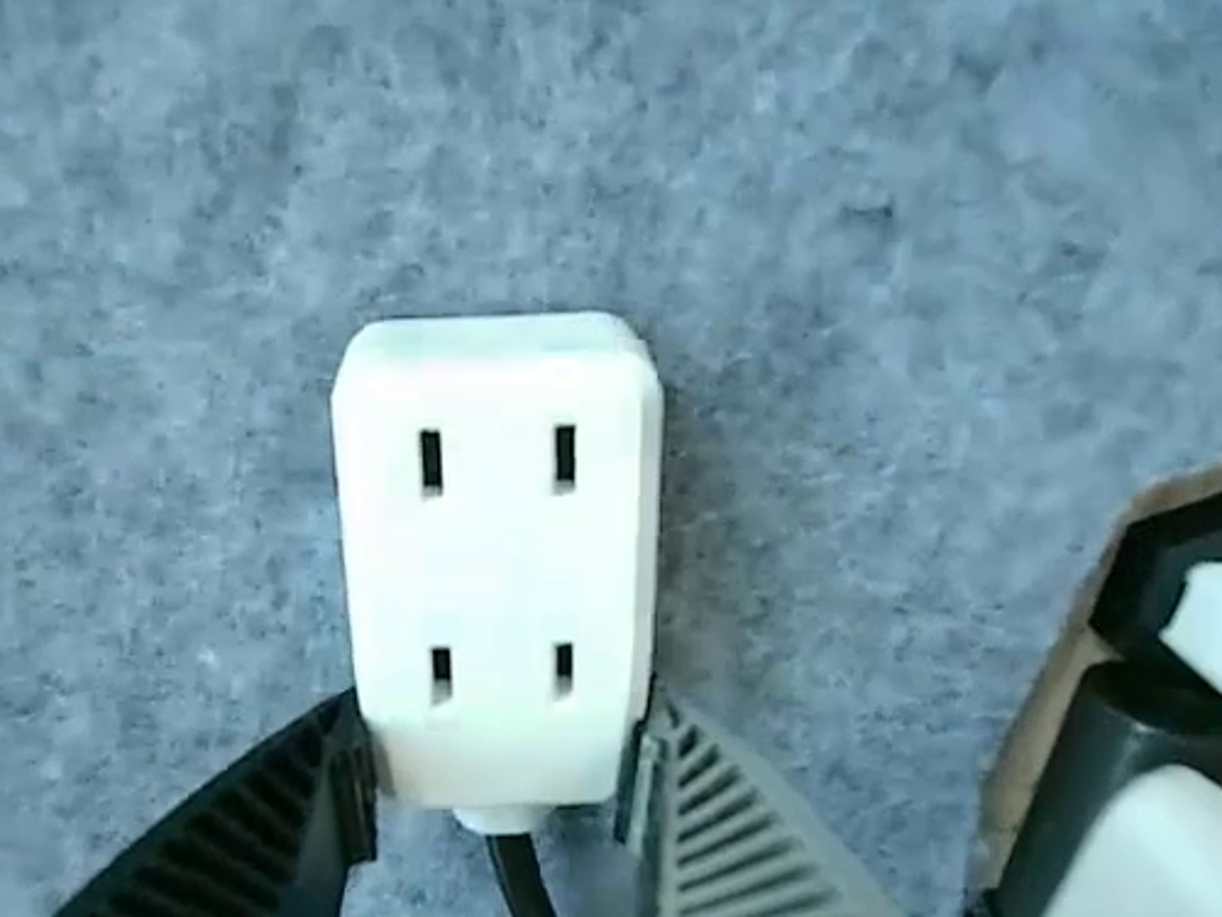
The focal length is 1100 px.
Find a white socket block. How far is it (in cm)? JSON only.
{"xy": [497, 438], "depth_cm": 10.7}
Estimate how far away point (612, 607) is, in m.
0.114
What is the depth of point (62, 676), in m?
0.139
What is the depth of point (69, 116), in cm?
11.4
